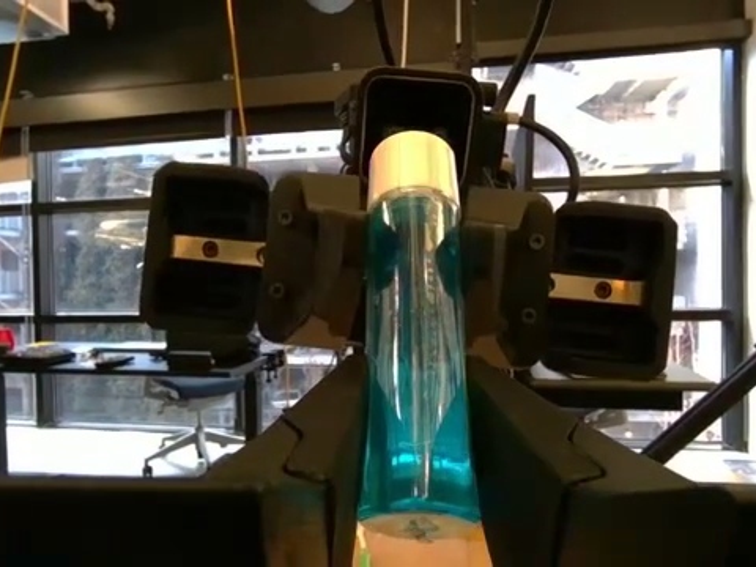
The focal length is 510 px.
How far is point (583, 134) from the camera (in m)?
3.24
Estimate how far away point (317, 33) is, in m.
3.23
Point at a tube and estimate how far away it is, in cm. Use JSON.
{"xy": [419, 493], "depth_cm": 8.1}
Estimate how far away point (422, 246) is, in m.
0.11
